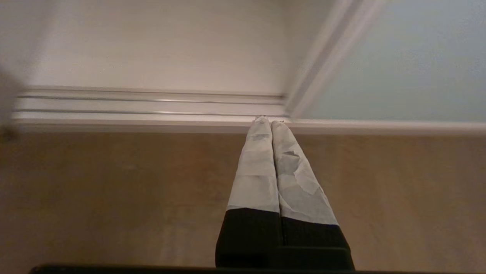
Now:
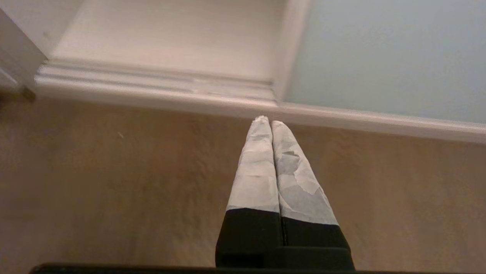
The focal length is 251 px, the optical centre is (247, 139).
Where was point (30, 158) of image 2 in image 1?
[30, 207]
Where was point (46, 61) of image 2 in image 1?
[25, 93]
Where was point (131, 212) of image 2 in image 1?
[160, 249]
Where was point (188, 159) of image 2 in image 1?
[206, 185]
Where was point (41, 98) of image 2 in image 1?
[25, 134]
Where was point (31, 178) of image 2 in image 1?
[37, 230]
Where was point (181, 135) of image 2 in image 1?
[195, 160]
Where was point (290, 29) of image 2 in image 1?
[321, 67]
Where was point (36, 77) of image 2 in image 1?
[16, 114]
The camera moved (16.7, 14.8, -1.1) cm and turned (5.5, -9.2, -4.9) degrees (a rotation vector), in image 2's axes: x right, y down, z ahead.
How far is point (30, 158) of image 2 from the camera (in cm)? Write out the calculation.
Same point in image 1: (30, 207)
Lens distortion: small
Corrected for the turn = (30, 207) rotated by (-5.5, 9.2, 4.9) degrees = (83, 208)
Parallax in x = 83 - 30 = 53 px
Pixels from centre = 83 - 247 = -164 px
Depth = (focal length * move right - pixels from centre * move ahead) / parallax = (251 * 16.7 - (-164) * (-1.1)) / 53 = (4191.7 - 180.4) / 53 = 4011.3 / 53 = 75.7 cm
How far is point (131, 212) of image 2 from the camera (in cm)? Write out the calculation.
Same point in image 1: (160, 249)
Lens distortion: small
Corrected for the turn = (160, 249) rotated by (-5.5, 9.2, 4.9) degrees = (190, 267)
Parallax in x = 190 - 131 = 59 px
Pixels from centre = 190 - 247 = -57 px
Depth = (focal length * move right - pixels from centre * move ahead) / parallax = (251 * 16.7 - (-57) * (-1.1)) / 59 = (4191.7 - 62.7) / 59 = 4129 / 59 = 70.0 cm
